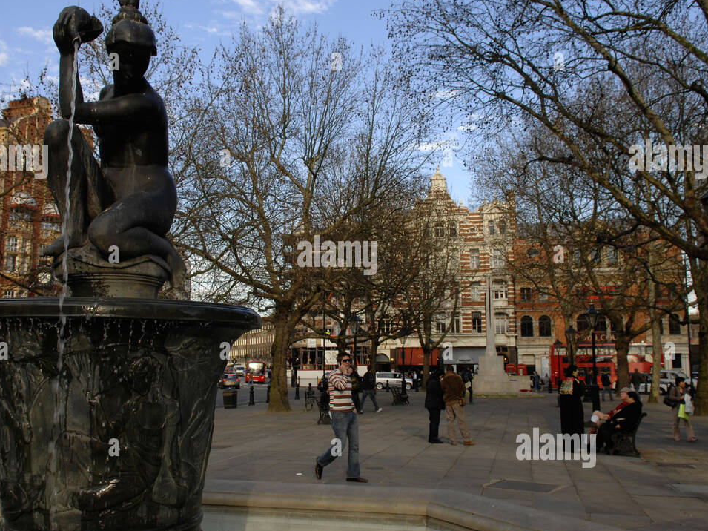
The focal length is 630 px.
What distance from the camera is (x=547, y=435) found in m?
15.4

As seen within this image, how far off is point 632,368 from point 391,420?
3488cm

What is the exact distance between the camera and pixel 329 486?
5931 mm

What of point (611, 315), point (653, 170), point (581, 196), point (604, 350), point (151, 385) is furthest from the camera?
point (604, 350)

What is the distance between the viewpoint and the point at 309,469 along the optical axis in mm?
9986

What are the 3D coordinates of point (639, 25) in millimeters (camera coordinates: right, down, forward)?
(4790, -4020, 10864)

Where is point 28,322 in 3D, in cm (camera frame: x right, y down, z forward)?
(-183, 32, 347)

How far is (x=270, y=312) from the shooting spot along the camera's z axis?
111 feet

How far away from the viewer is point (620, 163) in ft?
46.4

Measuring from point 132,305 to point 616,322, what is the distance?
98.2ft

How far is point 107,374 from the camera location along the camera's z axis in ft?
11.6

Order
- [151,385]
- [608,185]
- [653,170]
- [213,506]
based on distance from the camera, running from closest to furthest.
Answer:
[151,385] < [213,506] < [608,185] < [653,170]

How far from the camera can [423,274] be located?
34.9m

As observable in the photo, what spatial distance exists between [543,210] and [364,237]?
30.7ft

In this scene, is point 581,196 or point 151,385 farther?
point 581,196

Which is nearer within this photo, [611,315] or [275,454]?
[275,454]

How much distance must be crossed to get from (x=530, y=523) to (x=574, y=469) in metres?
6.74

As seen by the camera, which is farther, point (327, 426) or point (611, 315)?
point (611, 315)

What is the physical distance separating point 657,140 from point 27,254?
17459 millimetres

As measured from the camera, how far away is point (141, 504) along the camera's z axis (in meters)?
3.56

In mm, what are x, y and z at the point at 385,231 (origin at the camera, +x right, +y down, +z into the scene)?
(1333, -1436, 26593)

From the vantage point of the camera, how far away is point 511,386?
36.9 m

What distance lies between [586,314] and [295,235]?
11.3 m
